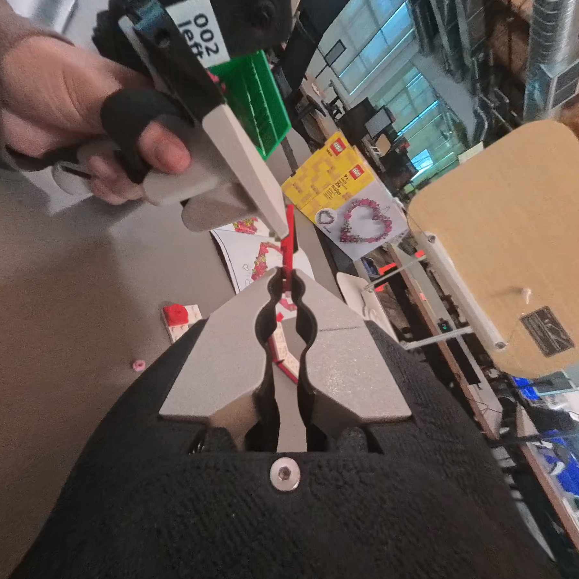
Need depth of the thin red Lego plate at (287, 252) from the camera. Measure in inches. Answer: 5.5 in
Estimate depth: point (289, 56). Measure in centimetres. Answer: 210.6 cm
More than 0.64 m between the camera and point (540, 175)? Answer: no
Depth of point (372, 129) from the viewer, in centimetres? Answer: 348.0 cm
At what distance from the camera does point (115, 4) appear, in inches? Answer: 6.0 in
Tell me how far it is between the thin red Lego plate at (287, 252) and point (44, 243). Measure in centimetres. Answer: 16.3 cm
